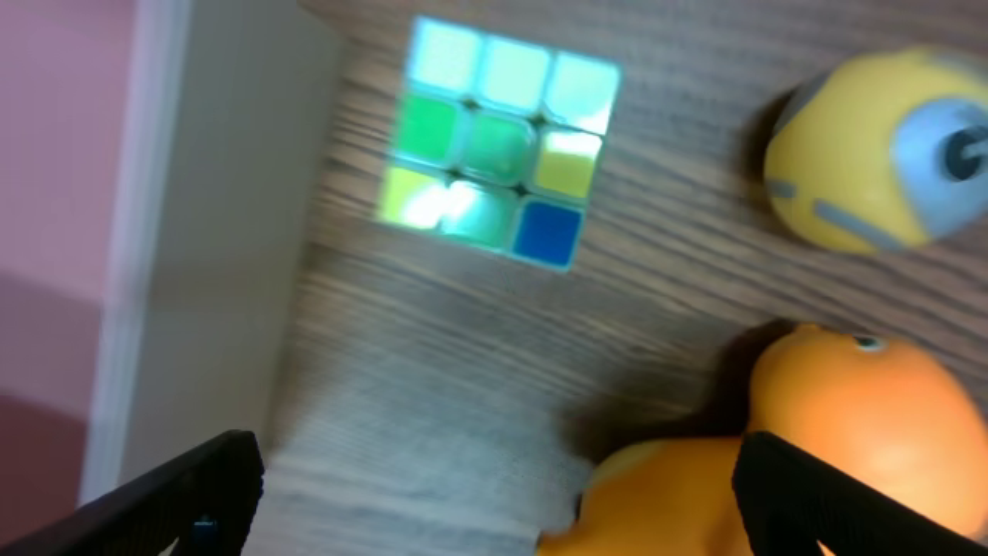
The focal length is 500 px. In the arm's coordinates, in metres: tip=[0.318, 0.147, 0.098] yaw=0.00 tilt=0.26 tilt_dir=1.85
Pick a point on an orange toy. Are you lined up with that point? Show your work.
Orange toy: pixel (859, 399)
Going straight down, the gripper lands at: (510, 316)
Gap right in the image ≈ 0.101 m
Gap up in the image ≈ -0.008 m
Image right, in the arm's axes = (cos(yaw), sin(yaw)) = (cos(0.00), sin(0.00)) = (1.000, 0.000)
Image up, in the arm's axes = (-sin(yaw), cos(yaw)) = (0.000, 1.000)
Move = gap right × image right + gap up × image up = 0.101 × (1.000, 0.000) + (-0.008) × (0.000, 1.000) = (0.101, -0.008) m
New position = tip + move = (0.318, 0.147) + (0.101, -0.008) = (0.419, 0.139) m
Length of the move = √(0.101² + (-0.008)²) = 0.101 m
Lined up (within 0.02 m)? 0.101 ≥ 0.02, so no
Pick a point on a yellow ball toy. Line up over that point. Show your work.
Yellow ball toy: pixel (876, 159)
Going straight down, the gripper lands at: (510, 316)
Gap right in the image ≈ 0.095 m
Gap up in the image ≈ 0.058 m
Image right, in the arm's axes = (cos(yaw), sin(yaw)) = (cos(0.00), sin(0.00)) = (1.000, 0.000)
Image up, in the arm's axes = (-sin(yaw), cos(yaw)) = (0.000, 1.000)
Move = gap right × image right + gap up × image up = 0.095 × (1.000, 0.000) + 0.058 × (0.000, 1.000) = (0.095, 0.058) m
New position = tip + move = (0.318, 0.147) + (0.095, 0.058) = (0.413, 0.205) m
Length of the move = √(0.095² + 0.058²) = 0.111 m
Lined up already (within 0.02 m)? 0.111 ≥ 0.02, so no
